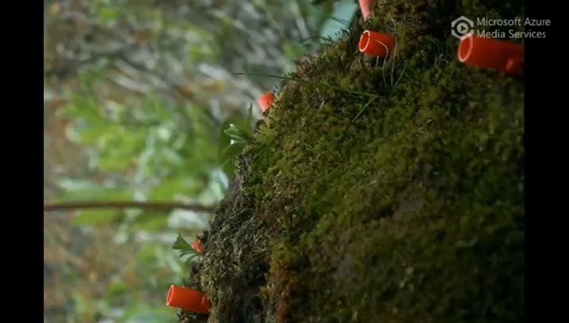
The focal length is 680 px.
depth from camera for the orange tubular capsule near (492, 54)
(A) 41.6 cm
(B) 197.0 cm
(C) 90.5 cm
(A) 41.6 cm
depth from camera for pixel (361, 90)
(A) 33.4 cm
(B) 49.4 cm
(B) 49.4 cm
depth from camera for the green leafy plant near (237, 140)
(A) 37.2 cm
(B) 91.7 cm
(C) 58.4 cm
(C) 58.4 cm
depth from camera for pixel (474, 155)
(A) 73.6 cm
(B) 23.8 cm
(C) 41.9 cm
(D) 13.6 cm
(C) 41.9 cm
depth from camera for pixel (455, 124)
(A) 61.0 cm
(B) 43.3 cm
(B) 43.3 cm
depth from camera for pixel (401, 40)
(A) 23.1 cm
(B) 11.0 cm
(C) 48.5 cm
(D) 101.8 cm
(C) 48.5 cm
